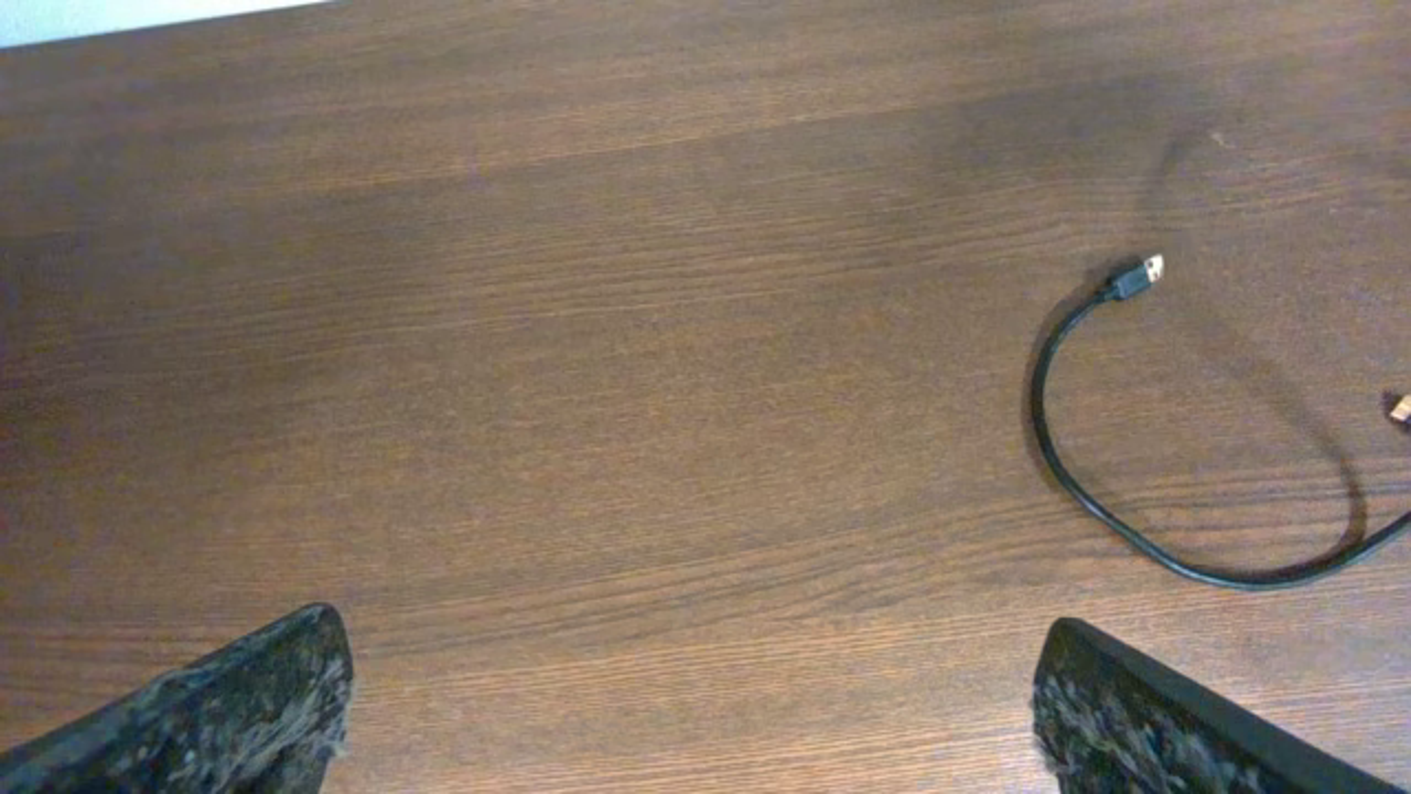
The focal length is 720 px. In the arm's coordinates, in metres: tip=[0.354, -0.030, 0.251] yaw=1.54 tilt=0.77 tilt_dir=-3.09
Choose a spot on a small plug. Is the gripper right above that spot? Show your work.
Small plug: pixel (1134, 279)
Going straight down, the gripper lands at: (742, 637)
Gap right in the image ~ 0.207 m
Gap up in the image ~ 0.179 m
Image right, in the arm's axes = (cos(yaw), sin(yaw)) = (cos(1.54), sin(1.54)) = (0.031, 1.000)
Image up, in the arm's axes = (-sin(yaw), cos(yaw)) = (-1.000, 0.031)
Move = gap right * image right + gap up * image up = 0.207 * (0.031, 1.000) + 0.179 * (-1.000, 0.031) = (-0.173, 0.213) m
New position = tip + move = (0.354, -0.030) + (-0.173, 0.213) = (0.181, 0.183) m
Distance to move = sqrt((-0.173)**2 + 0.213**2) = 0.274 m
Lined up (within 0.02 m)? 0.274 >= 0.02, so no
